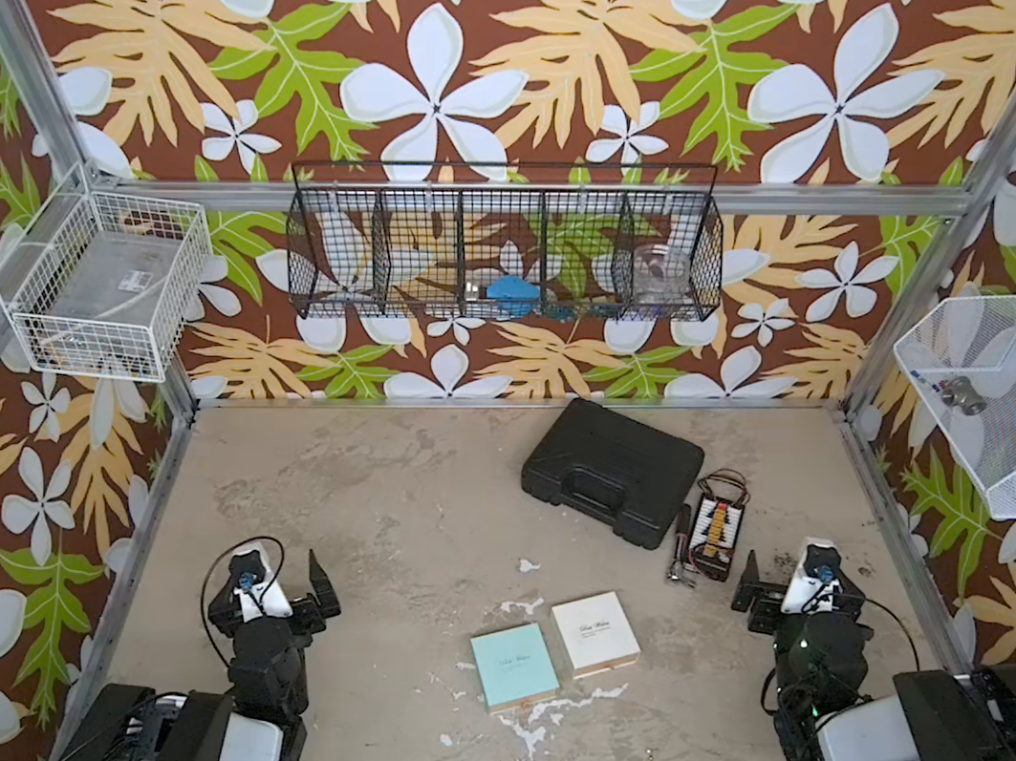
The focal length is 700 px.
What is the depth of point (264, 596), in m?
0.754
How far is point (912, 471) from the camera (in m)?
1.120
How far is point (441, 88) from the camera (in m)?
0.856
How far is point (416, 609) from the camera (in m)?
0.983
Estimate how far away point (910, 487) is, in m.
1.122
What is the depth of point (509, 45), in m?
0.817
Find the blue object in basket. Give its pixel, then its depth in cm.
(513, 295), 95.6 cm
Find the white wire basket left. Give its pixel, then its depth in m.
(102, 287), 0.863 m
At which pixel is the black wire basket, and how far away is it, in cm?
(432, 243), 99.4 cm
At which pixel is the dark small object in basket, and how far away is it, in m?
(958, 391), 0.875 m
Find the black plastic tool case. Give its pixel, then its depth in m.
(631, 475), 1.063 m
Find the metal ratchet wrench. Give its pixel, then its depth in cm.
(680, 571), 100.3 cm
